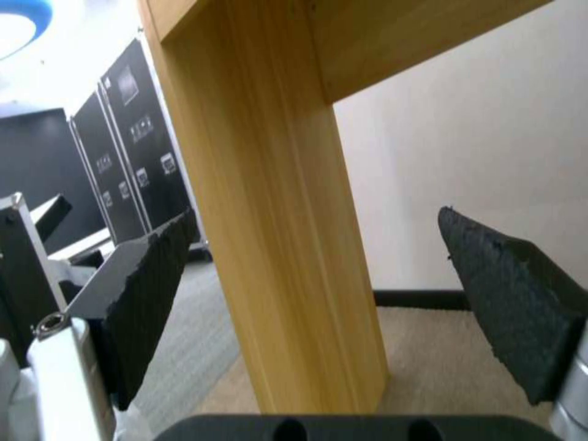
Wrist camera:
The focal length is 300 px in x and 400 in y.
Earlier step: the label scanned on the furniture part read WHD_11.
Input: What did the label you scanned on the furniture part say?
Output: WHD_11
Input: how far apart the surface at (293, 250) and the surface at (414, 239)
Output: 45 centimetres
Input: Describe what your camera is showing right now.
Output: A wooden upright joined to a crosspiece stands on a carpeted floor in front of a pale wall, with black cases in the background on the left.
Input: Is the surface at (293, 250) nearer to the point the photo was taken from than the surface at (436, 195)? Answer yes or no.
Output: yes
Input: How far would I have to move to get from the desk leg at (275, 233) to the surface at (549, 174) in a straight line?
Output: 59 centimetres
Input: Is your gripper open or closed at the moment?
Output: It is open.
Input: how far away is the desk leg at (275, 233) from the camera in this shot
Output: 52 centimetres
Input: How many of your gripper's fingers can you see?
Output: Two gripper fingers are visible.
